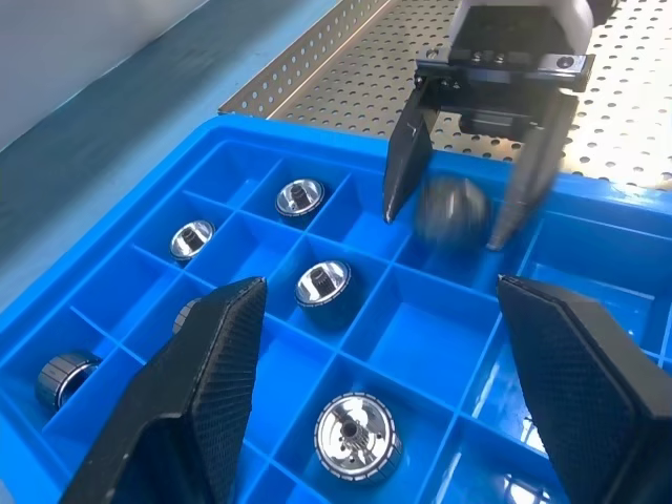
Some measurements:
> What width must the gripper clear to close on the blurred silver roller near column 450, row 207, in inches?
About 1.4 inches across.
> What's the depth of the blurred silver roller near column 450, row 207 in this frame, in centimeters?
Roughly 19.9 centimeters from the viewpoint.
